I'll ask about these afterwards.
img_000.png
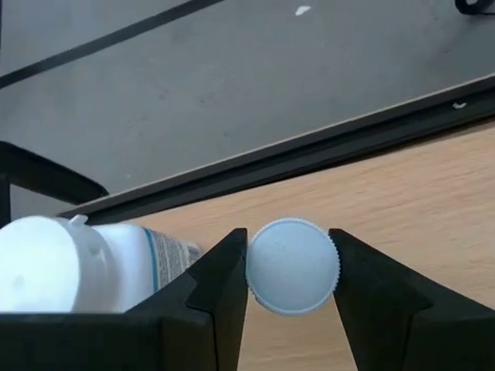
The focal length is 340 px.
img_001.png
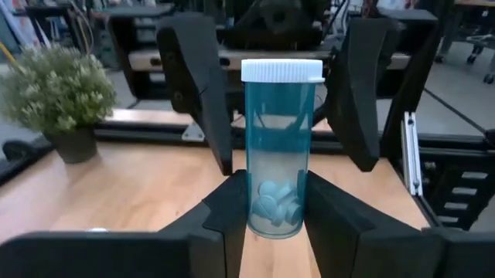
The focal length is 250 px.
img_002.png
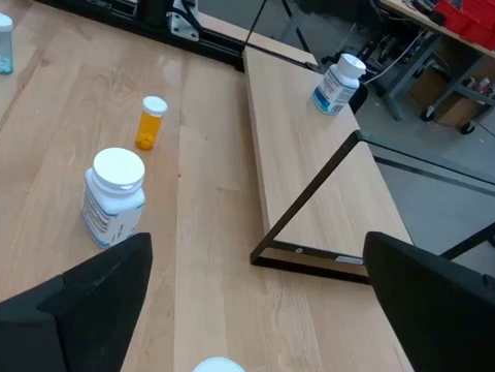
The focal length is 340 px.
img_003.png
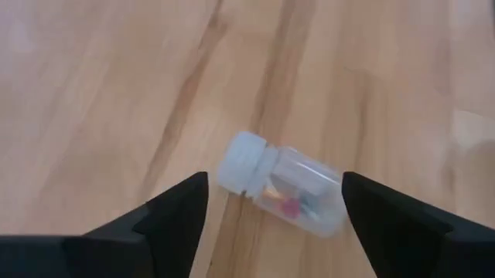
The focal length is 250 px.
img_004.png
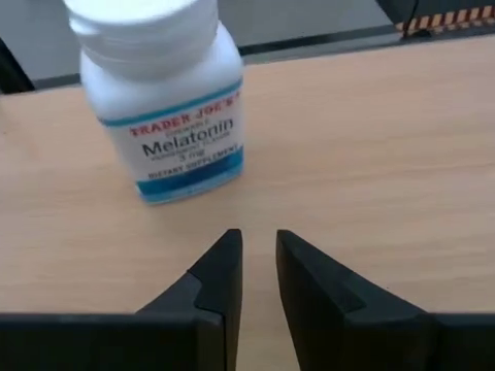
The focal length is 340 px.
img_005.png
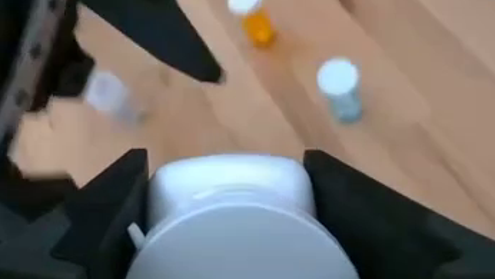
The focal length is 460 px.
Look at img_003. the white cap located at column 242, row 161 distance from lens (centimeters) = 13.7
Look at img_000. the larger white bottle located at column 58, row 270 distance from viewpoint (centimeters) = 8.9
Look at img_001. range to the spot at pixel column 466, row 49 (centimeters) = 496.6
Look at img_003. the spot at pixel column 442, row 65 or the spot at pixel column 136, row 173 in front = spot at pixel column 136, row 173
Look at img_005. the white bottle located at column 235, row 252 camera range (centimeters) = 7.2
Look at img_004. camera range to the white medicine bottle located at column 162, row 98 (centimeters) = 9.8
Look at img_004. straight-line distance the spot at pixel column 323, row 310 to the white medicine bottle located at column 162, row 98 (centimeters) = 7.2
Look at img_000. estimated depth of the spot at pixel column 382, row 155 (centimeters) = 16.8
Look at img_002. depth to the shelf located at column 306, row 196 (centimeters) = 27.7
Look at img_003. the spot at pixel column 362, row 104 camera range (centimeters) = 17.2
